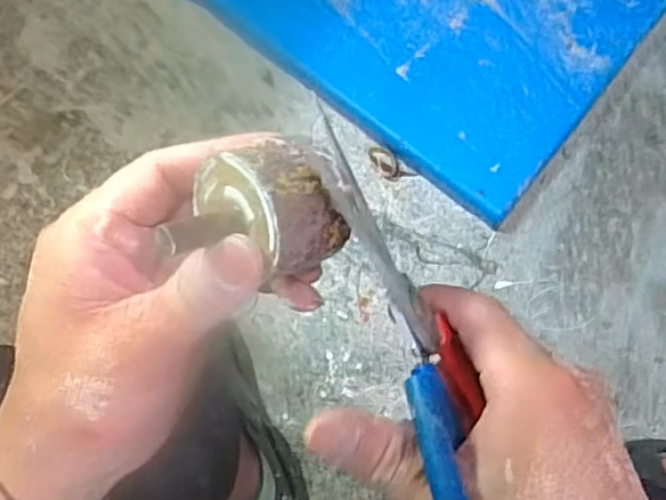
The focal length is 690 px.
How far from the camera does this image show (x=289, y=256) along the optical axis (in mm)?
223

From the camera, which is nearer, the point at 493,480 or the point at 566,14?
the point at 493,480

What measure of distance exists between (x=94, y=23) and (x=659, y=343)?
0.766m

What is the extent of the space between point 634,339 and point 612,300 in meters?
0.051

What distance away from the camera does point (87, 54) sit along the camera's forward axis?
2.941ft

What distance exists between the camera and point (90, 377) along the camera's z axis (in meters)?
0.225

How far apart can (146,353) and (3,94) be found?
77.0cm

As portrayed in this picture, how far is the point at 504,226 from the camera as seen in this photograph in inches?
30.94

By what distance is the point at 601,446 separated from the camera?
211 mm

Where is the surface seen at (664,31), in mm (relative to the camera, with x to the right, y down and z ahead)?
(396, -255, 821)

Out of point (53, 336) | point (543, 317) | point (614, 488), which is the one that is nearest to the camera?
point (614, 488)

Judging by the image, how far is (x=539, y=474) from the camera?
200 mm

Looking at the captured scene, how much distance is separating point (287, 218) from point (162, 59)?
729 millimetres

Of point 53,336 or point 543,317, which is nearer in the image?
point 53,336

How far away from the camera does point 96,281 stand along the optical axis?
235 mm

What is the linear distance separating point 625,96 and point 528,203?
175 mm

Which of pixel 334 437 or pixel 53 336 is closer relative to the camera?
pixel 334 437

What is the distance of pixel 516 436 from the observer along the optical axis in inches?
8.19

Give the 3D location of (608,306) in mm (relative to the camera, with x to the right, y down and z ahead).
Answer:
(320, 67, 767)

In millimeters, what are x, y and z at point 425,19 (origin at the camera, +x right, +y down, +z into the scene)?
(109, -251, 803)

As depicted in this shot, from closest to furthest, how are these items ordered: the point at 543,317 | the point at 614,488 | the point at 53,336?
the point at 614,488, the point at 53,336, the point at 543,317

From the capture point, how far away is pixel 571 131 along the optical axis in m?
0.770

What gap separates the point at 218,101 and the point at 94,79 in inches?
6.01
